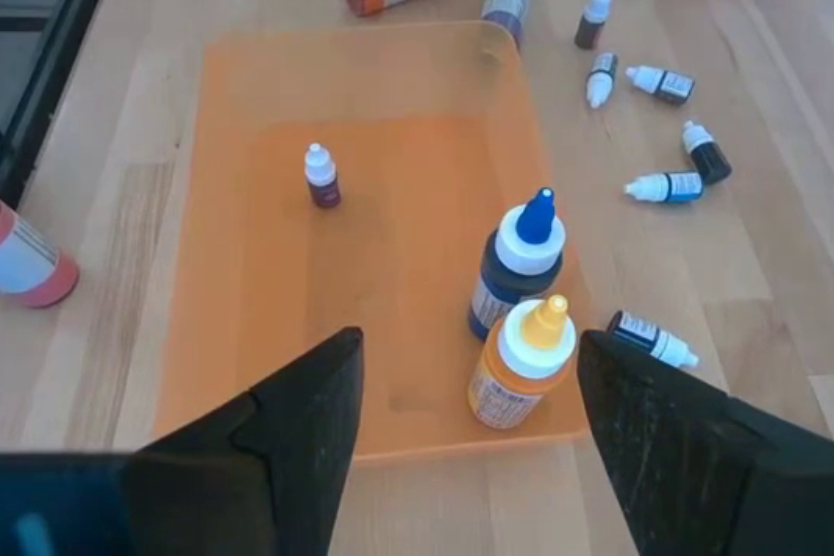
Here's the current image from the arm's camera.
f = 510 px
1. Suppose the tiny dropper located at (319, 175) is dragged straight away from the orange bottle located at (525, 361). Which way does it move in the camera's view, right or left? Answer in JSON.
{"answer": "left"}
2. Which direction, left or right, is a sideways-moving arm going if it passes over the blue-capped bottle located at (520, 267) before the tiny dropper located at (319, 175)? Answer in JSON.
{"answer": "left"}
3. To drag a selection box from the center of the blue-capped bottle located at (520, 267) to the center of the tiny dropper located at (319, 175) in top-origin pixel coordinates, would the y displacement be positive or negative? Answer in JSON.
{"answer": "negative"}
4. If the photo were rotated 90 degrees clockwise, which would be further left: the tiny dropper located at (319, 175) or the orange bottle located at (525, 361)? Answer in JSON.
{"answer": "the orange bottle"}
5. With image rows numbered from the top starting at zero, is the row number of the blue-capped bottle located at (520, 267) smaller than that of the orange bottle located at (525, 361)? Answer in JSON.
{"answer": "yes"}
